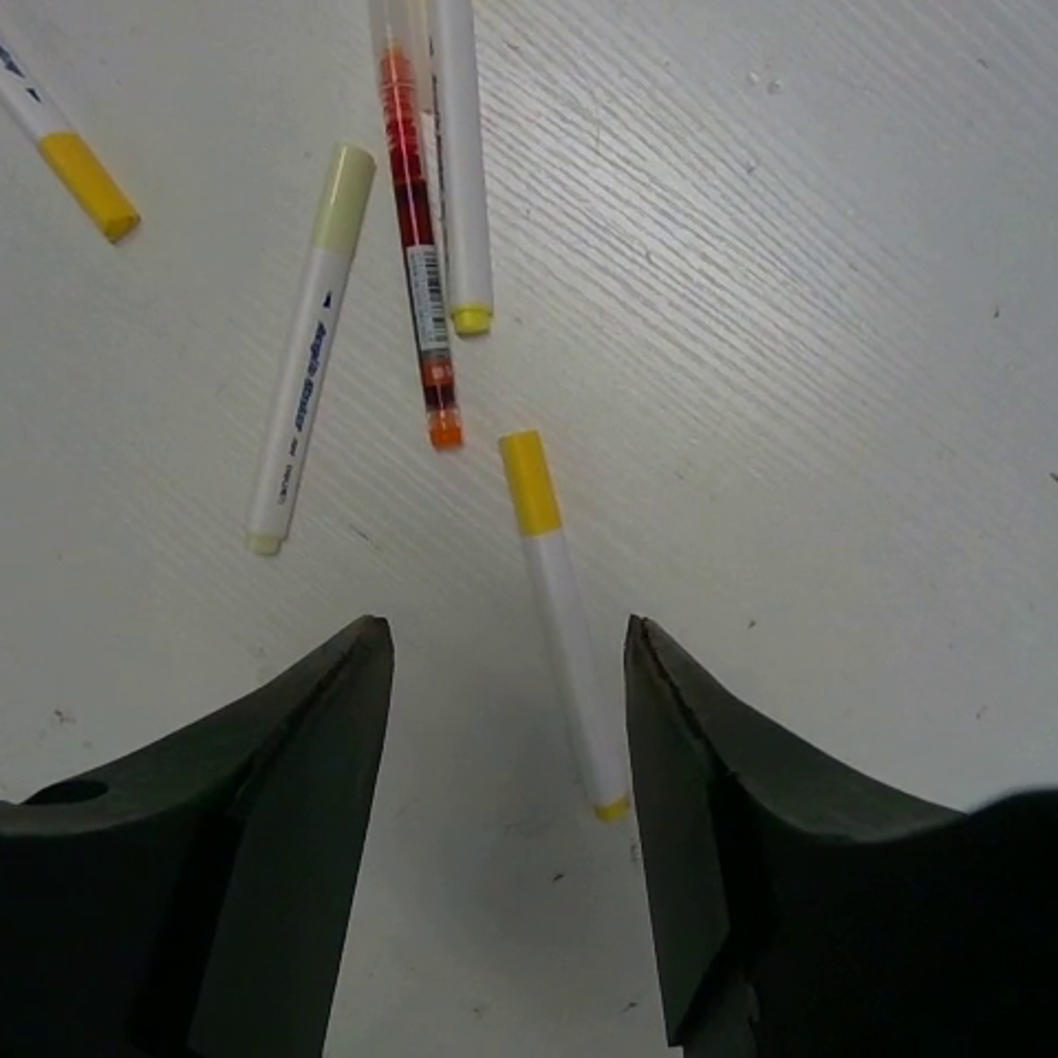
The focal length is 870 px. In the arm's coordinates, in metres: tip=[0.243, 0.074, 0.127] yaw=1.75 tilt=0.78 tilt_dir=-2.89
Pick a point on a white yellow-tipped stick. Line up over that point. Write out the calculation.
White yellow-tipped stick: at (565, 620)
Spot straight below the gripper: (548, 558)
Error right in the image ~ 0.006 m
Error up in the image ~ -0.019 m
Image right, in the arm's axes = (cos(yaw), sin(yaw)) = (cos(1.75), sin(1.75)) = (-0.178, 0.984)
Image up, in the arm's axes = (-sin(yaw), cos(yaw)) = (-0.984, -0.178)
Move = error right * image right + error up * image up = 0.006 * (-0.178, 0.984) + (-0.019) * (-0.984, -0.178) = (0.018, 0.009) m
Goal = tip + move = (0.243, 0.074) + (0.018, 0.009) = (0.261, 0.083) m
Distance to move = sqrt(0.018**2 + 0.009**2) = 0.02012 m
Lined up already (within 0.02 m)? 0.02012 >= 0.02, so no
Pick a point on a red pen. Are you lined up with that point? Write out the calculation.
Red pen: at (417, 243)
Spot straight below the gripper: (548, 558)
Error right in the image ~ -0.038 m
Error up in the image ~ 0.091 m
Image right, in the arm's axes = (cos(yaw), sin(yaw)) = (cos(1.75), sin(1.75)) = (-0.178, 0.984)
Image up, in the arm's axes = (-sin(yaw), cos(yaw)) = (-0.984, -0.178)
Move = error right * image right + error up * image up = -0.038 * (-0.178, 0.984) + 0.091 * (-0.984, -0.178) = (-0.083, -0.054) m
Goal = tip + move = (0.243, 0.074) + (-0.083, -0.054) = (0.160, 0.020) m
Distance to move = sqrt((-0.083)**2 + (-0.054)**2) = 0.099 m
Lined up (within 0.02 m)? 0.099 >= 0.02, so no
